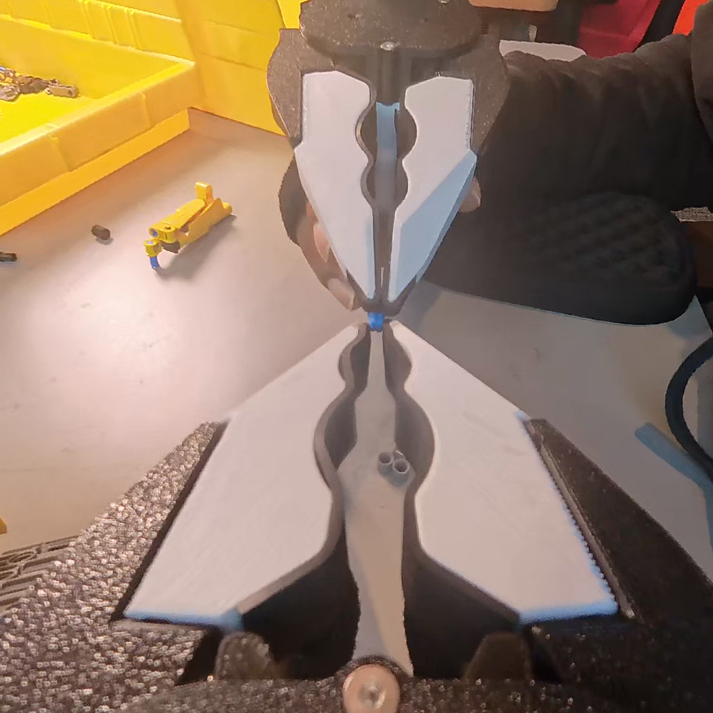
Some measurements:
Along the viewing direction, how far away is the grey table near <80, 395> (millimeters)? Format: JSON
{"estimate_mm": 251}
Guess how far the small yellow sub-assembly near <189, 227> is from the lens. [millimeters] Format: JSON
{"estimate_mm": 323}
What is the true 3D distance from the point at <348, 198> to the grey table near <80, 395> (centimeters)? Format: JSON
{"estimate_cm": 17.4}
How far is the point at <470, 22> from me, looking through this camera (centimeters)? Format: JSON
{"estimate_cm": 20.2}
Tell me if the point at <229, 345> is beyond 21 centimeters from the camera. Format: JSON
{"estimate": true}
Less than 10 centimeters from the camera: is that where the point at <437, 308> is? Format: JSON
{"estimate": false}
